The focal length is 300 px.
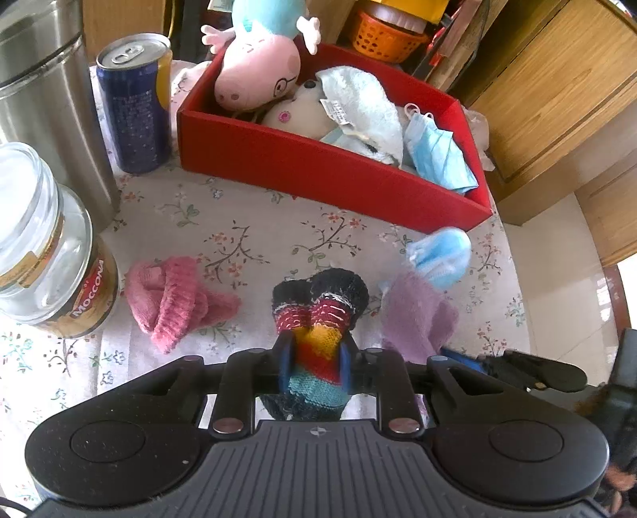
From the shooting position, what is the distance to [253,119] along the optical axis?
23.4 cm

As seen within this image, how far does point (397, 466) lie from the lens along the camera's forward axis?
0.156 ft

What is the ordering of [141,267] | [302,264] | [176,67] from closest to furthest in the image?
[141,267] < [302,264] < [176,67]

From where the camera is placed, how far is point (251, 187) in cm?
24.5

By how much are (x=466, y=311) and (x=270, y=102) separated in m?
0.277

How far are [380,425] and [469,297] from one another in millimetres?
270

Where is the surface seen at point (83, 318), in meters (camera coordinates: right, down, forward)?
(-0.135, 0.028, 0.130)

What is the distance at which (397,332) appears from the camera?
223 millimetres

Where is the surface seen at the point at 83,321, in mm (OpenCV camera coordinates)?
(-137, 31, 133)

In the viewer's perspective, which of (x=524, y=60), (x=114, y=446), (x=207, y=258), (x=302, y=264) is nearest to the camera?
(x=114, y=446)

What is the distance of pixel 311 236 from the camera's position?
0.247 meters

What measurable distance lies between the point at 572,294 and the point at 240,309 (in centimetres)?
133.4

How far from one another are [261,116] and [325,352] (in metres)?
0.212

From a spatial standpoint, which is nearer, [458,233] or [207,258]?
[207,258]

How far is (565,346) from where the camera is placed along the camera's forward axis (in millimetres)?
790

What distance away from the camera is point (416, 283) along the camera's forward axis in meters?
0.233

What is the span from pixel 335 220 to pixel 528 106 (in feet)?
2.280

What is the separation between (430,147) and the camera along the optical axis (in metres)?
0.274

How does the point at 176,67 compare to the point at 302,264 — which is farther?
the point at 176,67

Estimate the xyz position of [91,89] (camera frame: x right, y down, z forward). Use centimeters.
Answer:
(-12.7, -10.1, 10.8)

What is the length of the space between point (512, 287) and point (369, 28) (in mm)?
675

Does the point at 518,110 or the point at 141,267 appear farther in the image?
the point at 518,110

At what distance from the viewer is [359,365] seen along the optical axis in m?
0.097
